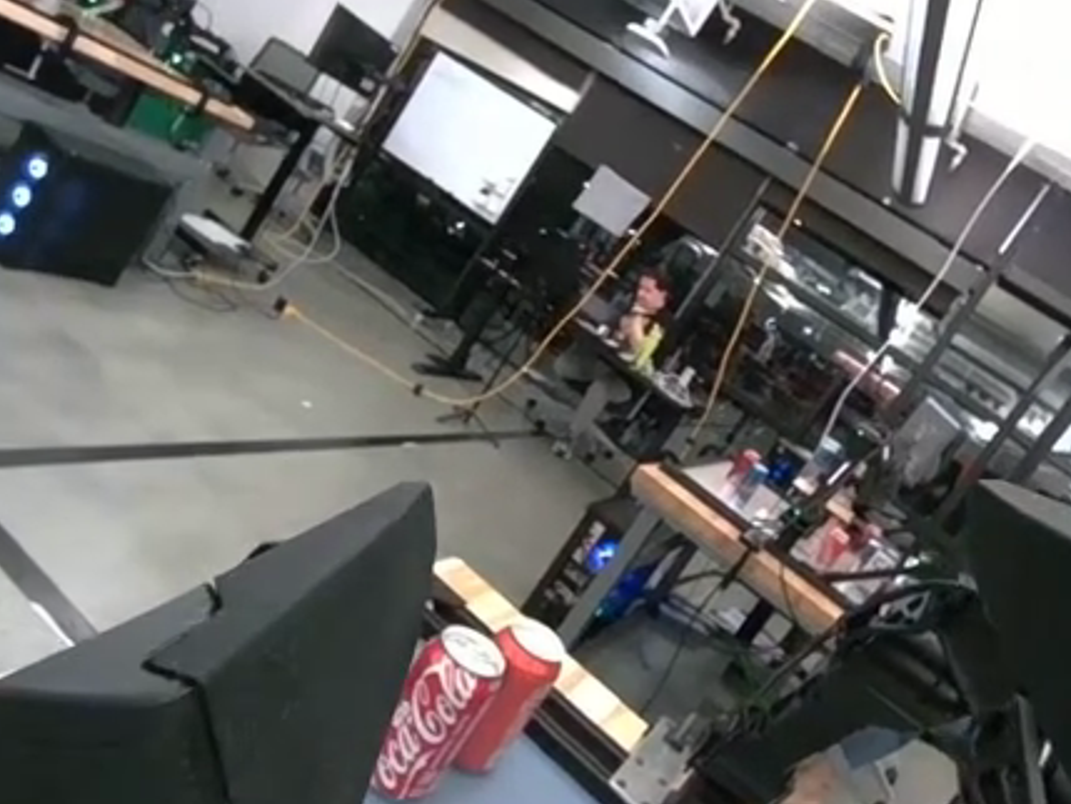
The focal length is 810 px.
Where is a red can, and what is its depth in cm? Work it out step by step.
Position in the image: (533, 647)
Endpoints: (490, 767), (538, 625)
Apparent size = √((538 − 490)² + (767 − 625)²) = 150 px
Actual size ≈ 12.4 cm
Distance from the camera = focal length × actual size ÷ apparent size = 810 × 12.4 ÷ 150 = 67.0 cm
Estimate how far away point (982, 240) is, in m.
4.573
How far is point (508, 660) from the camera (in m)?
0.675
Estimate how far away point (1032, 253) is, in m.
4.486
